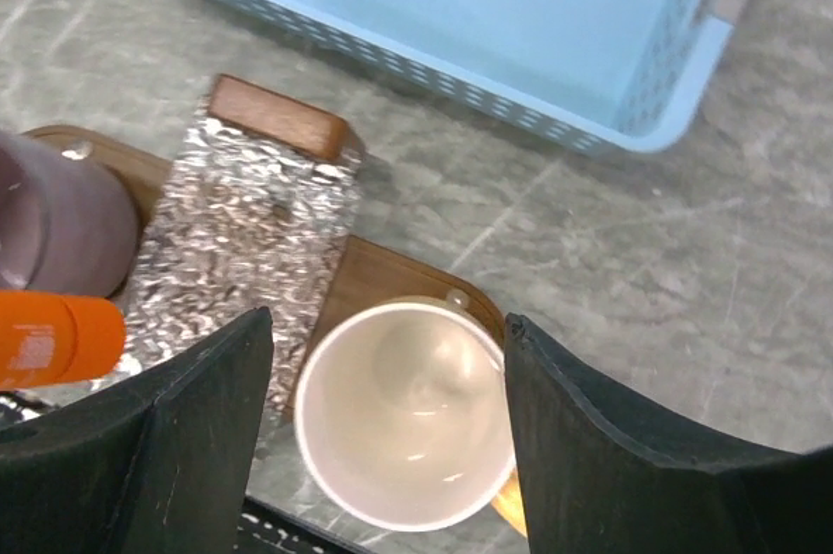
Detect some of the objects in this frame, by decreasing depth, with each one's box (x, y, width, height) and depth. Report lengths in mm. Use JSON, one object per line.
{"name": "brown wooden tray", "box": [27, 125, 498, 409], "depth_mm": 318}
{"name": "wooden block", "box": [208, 75, 155, 87], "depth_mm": 251}

